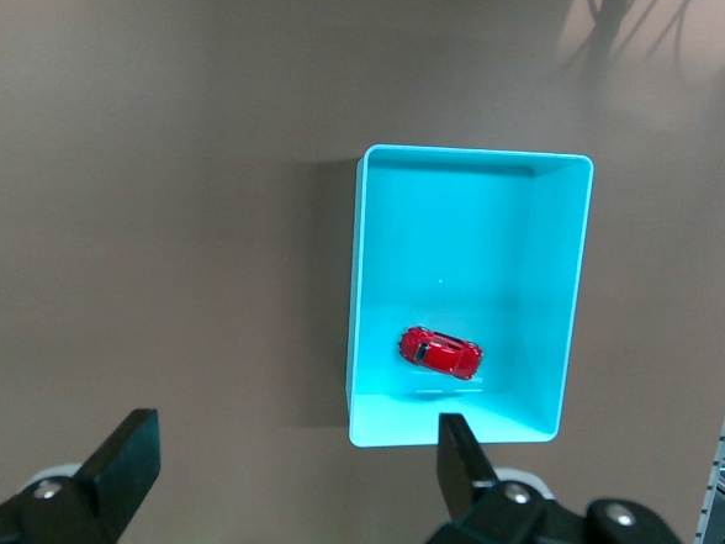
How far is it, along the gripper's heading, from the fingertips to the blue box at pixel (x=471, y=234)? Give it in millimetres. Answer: 408 millimetres
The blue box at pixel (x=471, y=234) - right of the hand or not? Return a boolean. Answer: true
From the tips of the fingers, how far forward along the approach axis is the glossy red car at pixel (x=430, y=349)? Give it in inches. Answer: 13.9 inches
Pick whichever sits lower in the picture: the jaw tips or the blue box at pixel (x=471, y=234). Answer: the jaw tips
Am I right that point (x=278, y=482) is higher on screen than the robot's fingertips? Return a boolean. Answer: false
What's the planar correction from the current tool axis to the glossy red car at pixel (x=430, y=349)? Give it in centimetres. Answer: right: 12.2 centimetres, then down: 9.2 centimetres
